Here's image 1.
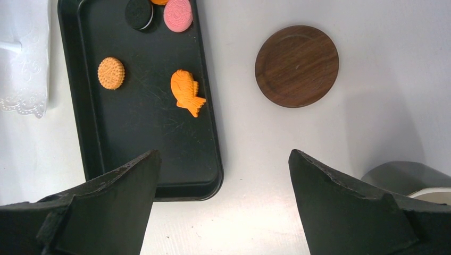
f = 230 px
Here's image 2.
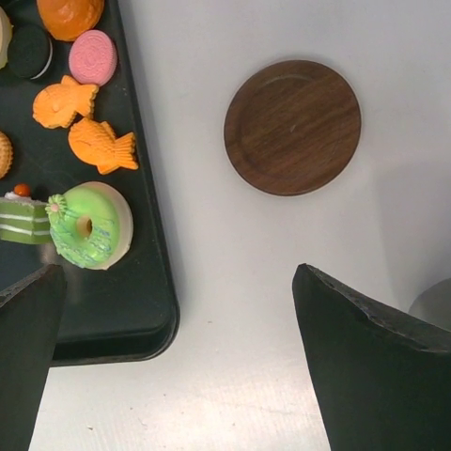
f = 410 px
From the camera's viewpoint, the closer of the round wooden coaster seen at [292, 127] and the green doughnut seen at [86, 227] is the round wooden coaster.
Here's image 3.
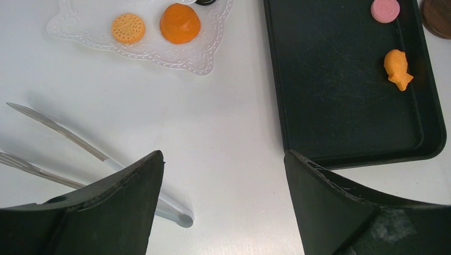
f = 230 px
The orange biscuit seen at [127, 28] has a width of 5.0 cm.
